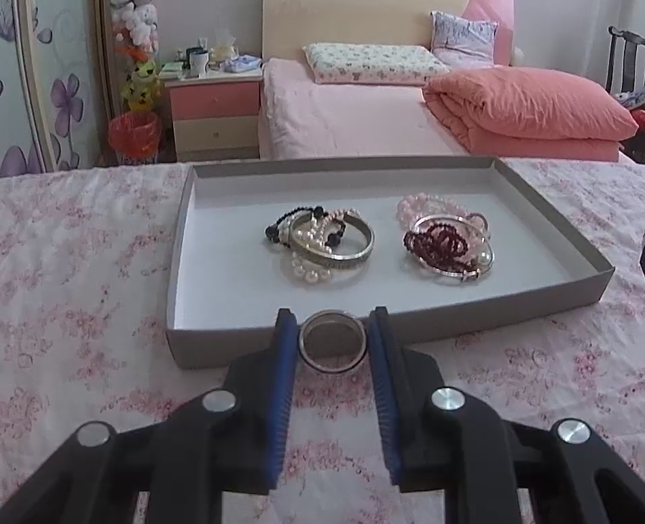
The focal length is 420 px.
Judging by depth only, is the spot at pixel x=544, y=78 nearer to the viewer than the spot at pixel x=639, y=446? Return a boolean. false
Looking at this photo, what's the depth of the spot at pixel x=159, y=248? 32.1 centimetres from the camera.
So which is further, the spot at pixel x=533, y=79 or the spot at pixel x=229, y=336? Looks like the spot at pixel x=533, y=79.
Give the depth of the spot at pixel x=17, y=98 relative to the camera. That's 105.6 centimetres.
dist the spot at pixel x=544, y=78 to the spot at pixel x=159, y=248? My estimate is 139.3 centimetres.
